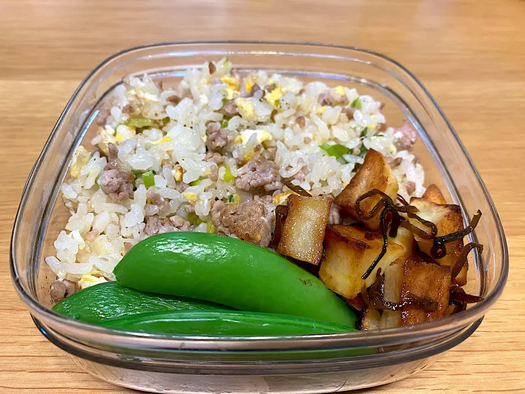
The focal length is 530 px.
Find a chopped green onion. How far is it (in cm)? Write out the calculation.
Pixel: (334, 150)
Edges: (319, 147), (348, 152)
Apparent size = sqrt((348 - 319)**2 + (152 - 147)**2) = 29 px
True size ~ 1.2 cm
Depth = focal length * true size / apparent size = 530 * 1.2 / 29 = 21.9 cm
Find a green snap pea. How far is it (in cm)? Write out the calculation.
Pixel: (221, 323)
Edges: (103, 321), (353, 330)
Apparent size = sqrt((353 - 103)**2 + (330 - 321)**2) = 250 px
True size ~ 6.7 cm
Depth = focal length * true size / apparent size = 530 * 6.7 / 250 = 14.2 cm
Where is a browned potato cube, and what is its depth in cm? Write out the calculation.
Pixel: (354, 258)
Edges: (319, 274), (393, 241)
Apparent size = sqrt((393 - 319)**2 + (274 - 241)**2) = 81 px
True size ~ 2.5 cm
Depth = focal length * true size / apparent size = 530 * 2.5 / 81 = 16.4 cm
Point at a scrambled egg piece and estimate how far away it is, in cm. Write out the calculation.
Pixel: (79, 161)
Edges: (73, 177), (84, 148)
Apparent size = sqrt((84 - 73)**2 + (177 - 148)**2) = 31 px
True size ~ 1.2 cm
Depth = focal length * true size / apparent size = 530 * 1.2 / 31 = 20.5 cm
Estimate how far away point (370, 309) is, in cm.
16.2
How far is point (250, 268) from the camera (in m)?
0.16
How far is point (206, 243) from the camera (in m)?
0.16
